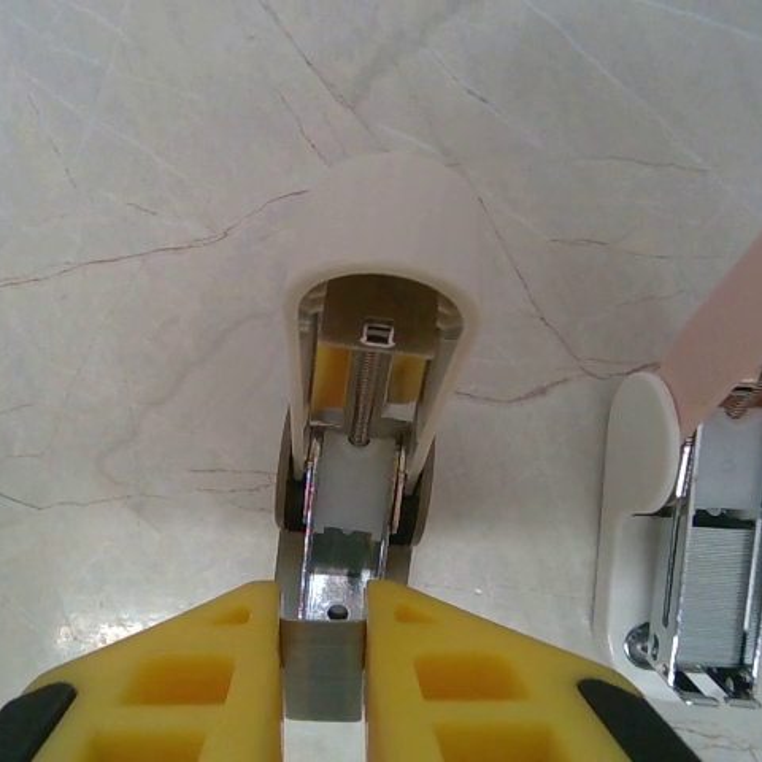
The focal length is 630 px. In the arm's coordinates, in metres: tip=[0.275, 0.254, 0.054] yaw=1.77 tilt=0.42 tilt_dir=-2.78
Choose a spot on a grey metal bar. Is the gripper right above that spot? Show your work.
Grey metal bar: at (323, 675)
Where the gripper would land: (320, 618)
Offset right in the picture ≈ 0.001 m
Offset up in the picture ≈ -0.007 m
Picture right, in the arm's axes = (cos(yaw), sin(yaw)) = (cos(1.77), sin(1.77)) = (-0.198, 0.980)
Picture up, in the arm's axes = (-sin(yaw), cos(yaw)) = (-0.980, -0.198)
Move = offset right * picture right + offset up * picture up = 0.001 * (-0.198, 0.980) + (-0.007) * (-0.980, -0.198) = (0.007, 0.002) m
Target = tip + move = (0.275, 0.254) + (0.007, 0.002) = (0.282, 0.256) m
Distance to move = sqrt(0.007^2 + 0.002^2) = 0.007 m
Lined up (within 0.02 m)? 0.007 < 0.02, so yes
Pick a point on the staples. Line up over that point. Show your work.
Staples: at (723, 556)
Where the gripper would land: (320, 618)
Offset right in the picture ≈ 0.070 m
Offset up in the picture ≈ 0.002 m
Picture right, in the arm's axes = (cos(yaw), sin(yaw)) = (cos(1.77), sin(1.77)) = (-0.198, 0.980)
Picture up, in the arm's axes = (-sin(yaw), cos(yaw)) = (-0.980, -0.198)
Move = offset right * picture right + offset up * picture up = 0.070 * (-0.198, 0.980) + 0.002 * (-0.980, -0.198) = (-0.016, 0.068) m
Target = tip + move = (0.275, 0.254) + (-0.016, 0.068) = (0.259, 0.322) m
Distance to move = sqrt((-0.016)^2 + 0.068^2) = 0.070 m
Already lined up (within 0.02 m)? 0.070 >= 0.02, so no
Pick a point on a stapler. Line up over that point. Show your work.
Stapler: at (381, 223)
Where the gripper would land: (320, 618)
Offset right in the picture ≈ 0.009 m
Offset up in the picture ≈ 0.052 m
Picture right, in the arm's axes = (cos(yaw), sin(yaw)) = (cos(1.77), sin(1.77)) = (-0.198, 0.980)
Picture up, in the arm's axes = (-sin(yaw), cos(yaw)) = (-0.980, -0.198)
Move = offset right * picture right + offset up * picture up = 0.009 * (-0.198, 0.980) + 0.052 * (-0.980, -0.198) = (-0.053, -0.001) m
Target = tip + move = (0.275, 0.254) + (-0.053, -0.001) = (0.222, 0.253) m
Distance to move = sqrt((-0.053)^2 + (-0.001)^2) = 0.053 m
Already lined up (within 0.02 m)? 0.053 >= 0.02, so no
